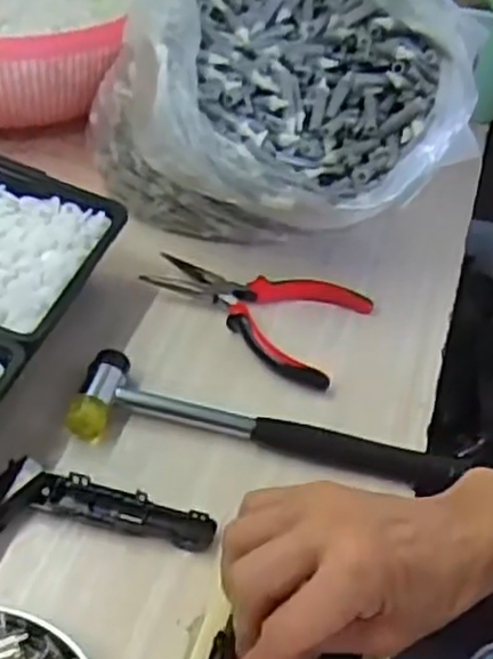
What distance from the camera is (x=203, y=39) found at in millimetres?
606

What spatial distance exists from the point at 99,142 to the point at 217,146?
0.516ft

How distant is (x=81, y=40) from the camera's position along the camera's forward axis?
0.66 metres

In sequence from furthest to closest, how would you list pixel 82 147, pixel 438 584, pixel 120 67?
pixel 82 147
pixel 120 67
pixel 438 584

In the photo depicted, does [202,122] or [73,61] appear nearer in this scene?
[202,122]

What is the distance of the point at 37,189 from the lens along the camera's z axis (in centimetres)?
55.9

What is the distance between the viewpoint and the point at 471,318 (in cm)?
76.0

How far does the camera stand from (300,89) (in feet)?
2.00

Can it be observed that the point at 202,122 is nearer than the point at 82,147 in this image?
Yes

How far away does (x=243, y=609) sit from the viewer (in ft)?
1.13

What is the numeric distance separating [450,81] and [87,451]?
0.38 metres

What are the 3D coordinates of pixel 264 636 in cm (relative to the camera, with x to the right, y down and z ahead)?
(0.7, 13.0, 33.3)

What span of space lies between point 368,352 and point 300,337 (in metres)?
0.05

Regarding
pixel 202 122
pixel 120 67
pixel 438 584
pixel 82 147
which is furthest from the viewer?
pixel 82 147

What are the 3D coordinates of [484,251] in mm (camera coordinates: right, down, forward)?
(233, -76, 777)

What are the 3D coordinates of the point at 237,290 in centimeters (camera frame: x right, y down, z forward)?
(-0.6, -2.7, 56.5)

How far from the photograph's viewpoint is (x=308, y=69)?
621 mm

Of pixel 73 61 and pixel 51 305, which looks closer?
pixel 51 305

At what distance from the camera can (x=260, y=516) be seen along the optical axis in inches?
14.41

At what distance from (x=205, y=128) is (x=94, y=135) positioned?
162 millimetres

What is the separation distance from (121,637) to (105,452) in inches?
4.63

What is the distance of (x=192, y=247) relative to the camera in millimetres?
631

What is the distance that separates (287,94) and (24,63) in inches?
8.14
